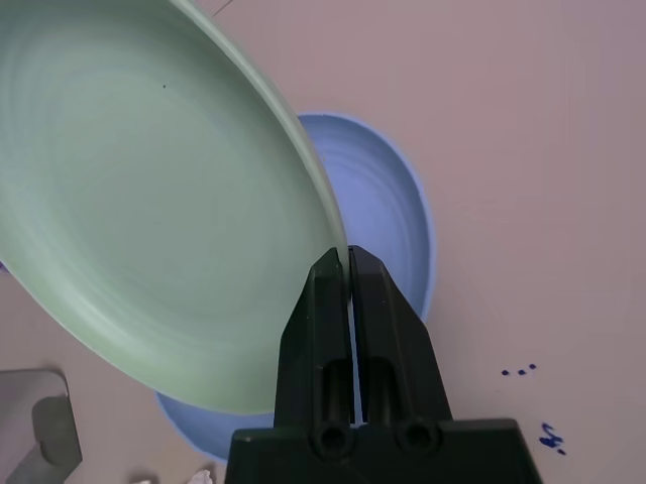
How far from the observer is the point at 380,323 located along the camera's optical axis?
0.302 feet

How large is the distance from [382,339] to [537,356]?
0.107 metres

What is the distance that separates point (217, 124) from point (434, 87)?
146mm

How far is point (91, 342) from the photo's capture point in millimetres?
195

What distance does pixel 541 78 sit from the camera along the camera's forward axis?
19.8 cm

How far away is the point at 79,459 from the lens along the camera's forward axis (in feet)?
0.922

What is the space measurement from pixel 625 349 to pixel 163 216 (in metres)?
0.187

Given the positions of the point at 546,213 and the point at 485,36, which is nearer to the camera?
the point at 546,213

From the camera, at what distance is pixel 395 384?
0.080 meters

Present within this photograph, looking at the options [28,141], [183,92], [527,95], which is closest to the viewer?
[183,92]

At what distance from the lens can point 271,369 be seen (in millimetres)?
165

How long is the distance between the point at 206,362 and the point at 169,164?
93mm

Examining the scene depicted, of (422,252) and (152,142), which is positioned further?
(422,252)

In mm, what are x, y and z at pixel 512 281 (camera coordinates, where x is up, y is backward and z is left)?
(-17, -174, -85)

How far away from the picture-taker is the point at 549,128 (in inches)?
7.38

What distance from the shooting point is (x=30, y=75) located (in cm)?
14.5

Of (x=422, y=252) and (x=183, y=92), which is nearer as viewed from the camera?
(x=183, y=92)

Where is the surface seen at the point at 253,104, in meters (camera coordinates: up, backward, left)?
(0.044, -0.126, 0.021)

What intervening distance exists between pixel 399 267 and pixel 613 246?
8.8cm

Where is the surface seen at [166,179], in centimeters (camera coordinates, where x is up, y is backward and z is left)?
(2.4, -15.6, 6.0)

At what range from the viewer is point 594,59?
0.616 feet

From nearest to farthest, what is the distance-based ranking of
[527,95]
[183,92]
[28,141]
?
[183,92] → [28,141] → [527,95]

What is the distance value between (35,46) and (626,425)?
247 mm
